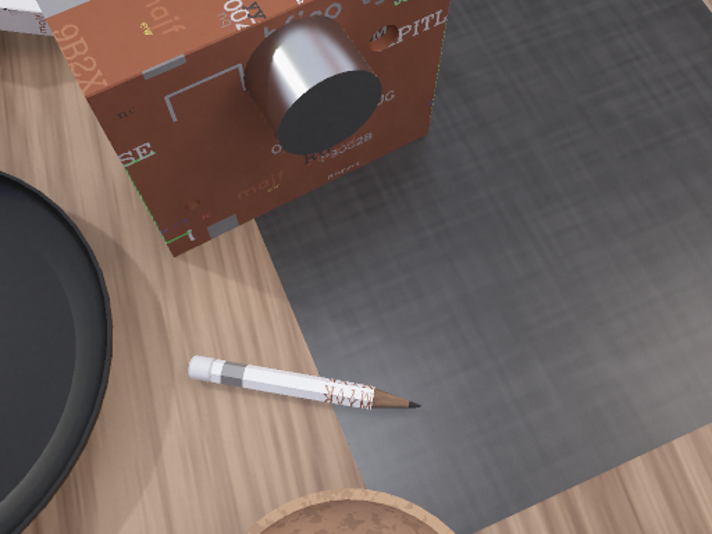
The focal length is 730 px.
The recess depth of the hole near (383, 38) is 0.5 centimeters.
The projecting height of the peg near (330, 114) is 2.4 centimeters.
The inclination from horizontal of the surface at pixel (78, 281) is 23 deg.
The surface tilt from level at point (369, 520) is 50 deg.
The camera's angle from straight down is 23 deg.
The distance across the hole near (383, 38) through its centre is 1.2 centimeters.
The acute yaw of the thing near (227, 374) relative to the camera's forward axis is 80 deg.
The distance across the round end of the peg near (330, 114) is 3.8 centimeters.
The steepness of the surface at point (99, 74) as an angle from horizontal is 0 deg.
